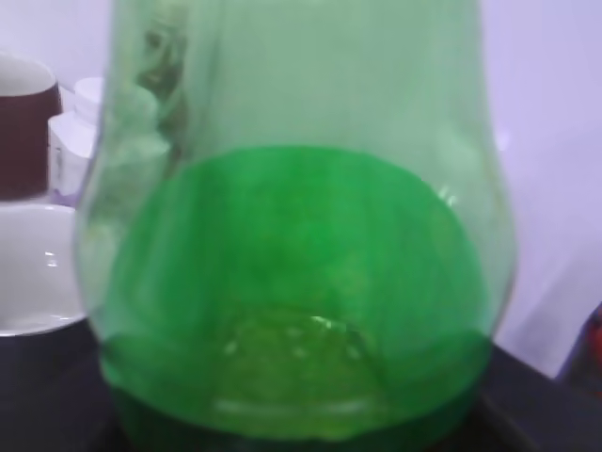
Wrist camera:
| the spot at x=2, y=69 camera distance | 321 mm. |
